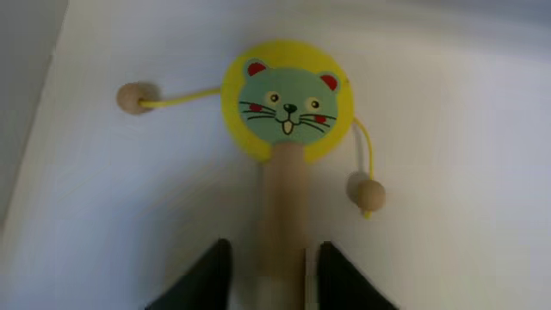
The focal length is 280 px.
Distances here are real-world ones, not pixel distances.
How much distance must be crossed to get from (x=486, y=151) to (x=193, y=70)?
0.135 metres

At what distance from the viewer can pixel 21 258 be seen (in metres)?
0.097

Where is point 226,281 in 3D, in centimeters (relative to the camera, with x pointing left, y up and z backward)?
(1.7, -4.4, -10.1)

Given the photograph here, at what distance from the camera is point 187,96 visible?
0.376 feet

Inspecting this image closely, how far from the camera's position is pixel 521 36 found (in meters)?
0.140

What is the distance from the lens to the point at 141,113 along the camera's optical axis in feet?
0.364

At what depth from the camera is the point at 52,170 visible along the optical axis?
10.3cm

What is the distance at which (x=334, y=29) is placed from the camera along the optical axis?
129 millimetres

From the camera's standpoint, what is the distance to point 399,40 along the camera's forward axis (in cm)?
13.2

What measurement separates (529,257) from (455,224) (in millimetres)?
35

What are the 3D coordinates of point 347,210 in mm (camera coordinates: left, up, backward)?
(-30, -21, -114)

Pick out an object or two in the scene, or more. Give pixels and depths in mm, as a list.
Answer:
- yellow cat-faced rattle drum (287, 103): 95 mm

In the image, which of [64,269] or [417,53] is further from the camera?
[417,53]

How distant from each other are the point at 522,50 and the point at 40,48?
0.214 metres

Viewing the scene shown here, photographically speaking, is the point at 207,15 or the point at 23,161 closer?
the point at 23,161

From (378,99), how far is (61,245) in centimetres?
13.7

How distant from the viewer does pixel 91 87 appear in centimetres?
11.1

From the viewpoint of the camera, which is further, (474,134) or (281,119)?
(474,134)
